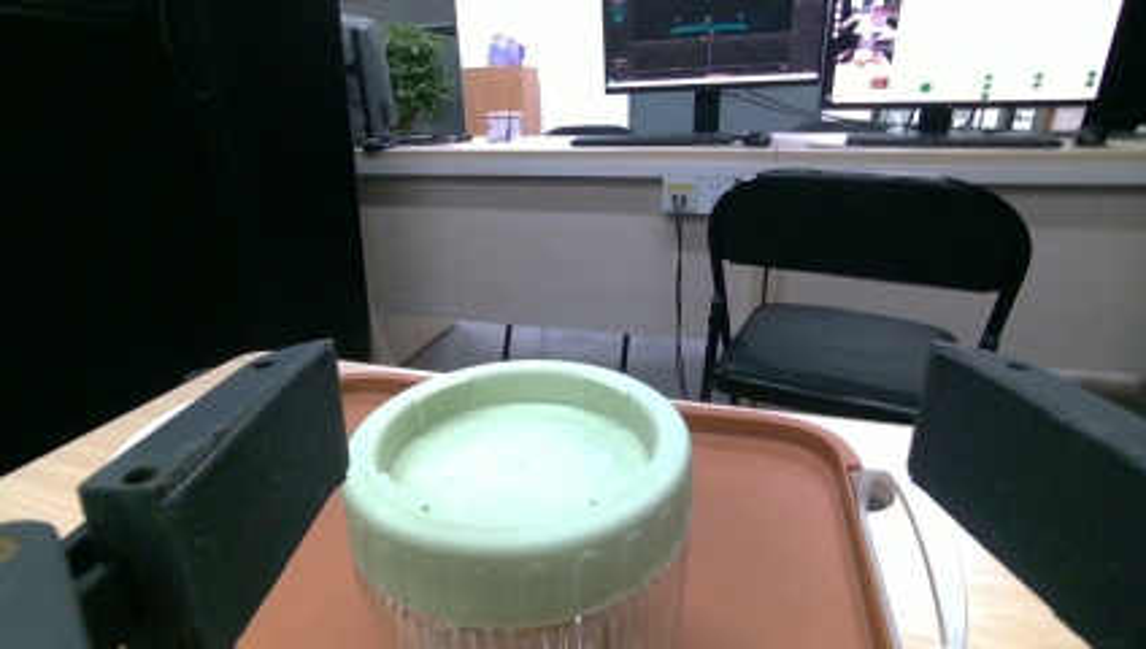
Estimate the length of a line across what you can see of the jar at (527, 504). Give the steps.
True span ≈ 6.8 cm
Endpoints: (347, 504), (690, 504)
Span in pixels = 690 - 347 = 343 px
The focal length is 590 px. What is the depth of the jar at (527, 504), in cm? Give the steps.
Distance from the camera = focal length × true span / span in pixels = 590 × 6.8 / 343 = 11.7 cm
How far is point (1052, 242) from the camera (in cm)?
126.0
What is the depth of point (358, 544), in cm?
11.5
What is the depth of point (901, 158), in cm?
126.5
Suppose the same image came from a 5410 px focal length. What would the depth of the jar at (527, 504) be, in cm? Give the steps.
Distance from the camera = focal length × true span / span in pixels = 5410 × 6.8 / 343 = 107.3 cm
